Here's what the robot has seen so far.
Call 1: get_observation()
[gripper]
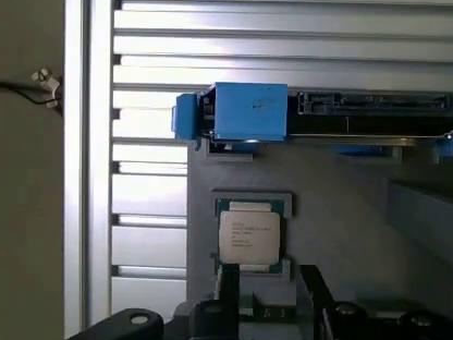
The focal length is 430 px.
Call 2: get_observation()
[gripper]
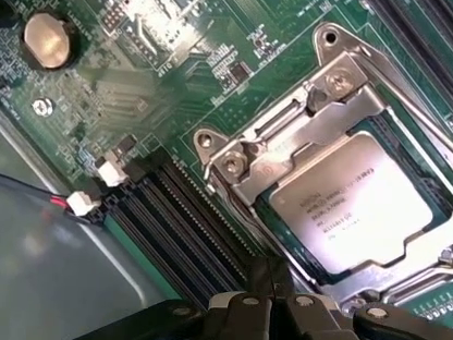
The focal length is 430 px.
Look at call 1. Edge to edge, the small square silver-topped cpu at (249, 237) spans 0.042 m.
